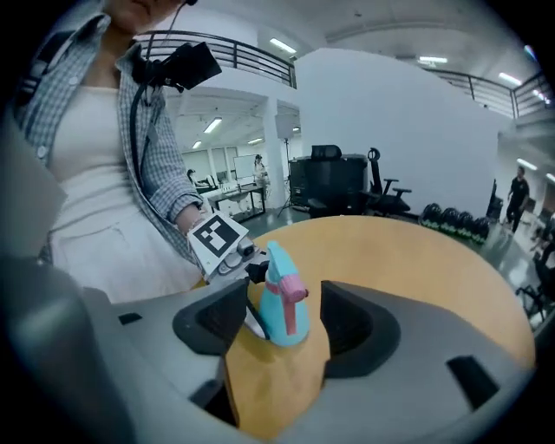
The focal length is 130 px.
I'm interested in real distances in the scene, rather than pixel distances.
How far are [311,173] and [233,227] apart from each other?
148.7 cm

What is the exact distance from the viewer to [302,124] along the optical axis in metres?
2.855

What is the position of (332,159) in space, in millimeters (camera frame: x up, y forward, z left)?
(660, 1342, -589)

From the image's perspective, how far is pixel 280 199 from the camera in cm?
323.3

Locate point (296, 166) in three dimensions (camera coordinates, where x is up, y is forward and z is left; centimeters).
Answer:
(110.2, 261.9, -33.4)

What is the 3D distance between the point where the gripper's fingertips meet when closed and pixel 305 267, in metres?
0.258

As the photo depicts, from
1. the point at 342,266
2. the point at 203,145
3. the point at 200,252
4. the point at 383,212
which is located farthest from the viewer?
the point at 203,145

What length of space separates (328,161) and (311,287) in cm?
147.8

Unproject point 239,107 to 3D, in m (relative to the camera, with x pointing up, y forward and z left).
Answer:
(3.078, 2.871, 1.117)

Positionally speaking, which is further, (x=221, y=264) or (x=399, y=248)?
(x=399, y=248)

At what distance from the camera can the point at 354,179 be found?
1.681 m

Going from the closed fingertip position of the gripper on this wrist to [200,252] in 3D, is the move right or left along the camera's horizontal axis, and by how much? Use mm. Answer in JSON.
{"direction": "left", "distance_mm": 98}

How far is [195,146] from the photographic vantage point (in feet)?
12.899

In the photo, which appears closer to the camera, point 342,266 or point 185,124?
point 342,266

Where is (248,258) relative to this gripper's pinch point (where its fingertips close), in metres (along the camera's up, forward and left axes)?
(-0.011, 0.091, 0.043)

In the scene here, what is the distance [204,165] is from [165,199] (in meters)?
5.265

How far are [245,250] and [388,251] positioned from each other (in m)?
0.428

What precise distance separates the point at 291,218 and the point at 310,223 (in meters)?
2.200

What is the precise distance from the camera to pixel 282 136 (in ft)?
6.996

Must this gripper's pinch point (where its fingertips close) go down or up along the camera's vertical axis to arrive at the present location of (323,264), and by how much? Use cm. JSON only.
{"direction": "down", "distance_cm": 7.4}

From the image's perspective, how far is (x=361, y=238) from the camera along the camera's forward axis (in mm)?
428

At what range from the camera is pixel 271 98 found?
2.341 m

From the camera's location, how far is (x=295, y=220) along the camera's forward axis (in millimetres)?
2651

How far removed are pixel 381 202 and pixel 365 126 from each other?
149.3 centimetres

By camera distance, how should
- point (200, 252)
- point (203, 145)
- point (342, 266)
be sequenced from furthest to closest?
point (203, 145)
point (342, 266)
point (200, 252)

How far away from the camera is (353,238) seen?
0.436 meters

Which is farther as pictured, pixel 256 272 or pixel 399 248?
pixel 399 248
